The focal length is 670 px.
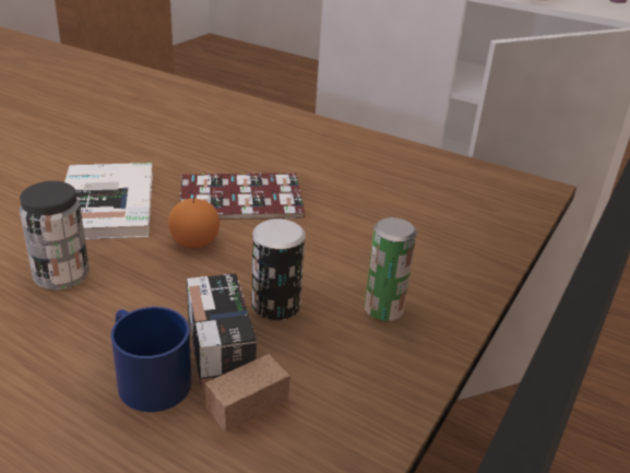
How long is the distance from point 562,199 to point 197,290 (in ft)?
2.341

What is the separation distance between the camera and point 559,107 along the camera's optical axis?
137.2 cm

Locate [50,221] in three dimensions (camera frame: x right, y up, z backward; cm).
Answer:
(-33.9, 1.9, -84.4)

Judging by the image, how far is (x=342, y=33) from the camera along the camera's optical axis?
1732 mm

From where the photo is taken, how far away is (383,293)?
872 mm

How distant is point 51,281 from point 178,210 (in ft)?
0.670

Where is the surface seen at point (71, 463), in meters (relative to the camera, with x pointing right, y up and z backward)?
(-0.249, -0.232, -0.679)

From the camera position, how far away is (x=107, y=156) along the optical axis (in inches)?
49.29

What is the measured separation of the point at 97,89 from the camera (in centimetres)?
153.7

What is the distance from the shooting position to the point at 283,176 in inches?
47.40

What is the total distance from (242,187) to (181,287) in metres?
0.284

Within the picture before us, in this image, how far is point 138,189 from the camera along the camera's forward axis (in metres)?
1.112

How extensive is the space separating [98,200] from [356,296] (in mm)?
452

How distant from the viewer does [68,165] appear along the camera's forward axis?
1.214 metres

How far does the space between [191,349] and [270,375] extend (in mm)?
133

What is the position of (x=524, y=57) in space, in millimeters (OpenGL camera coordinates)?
(389, 333, -1269)

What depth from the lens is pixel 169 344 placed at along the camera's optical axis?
79.5 centimetres
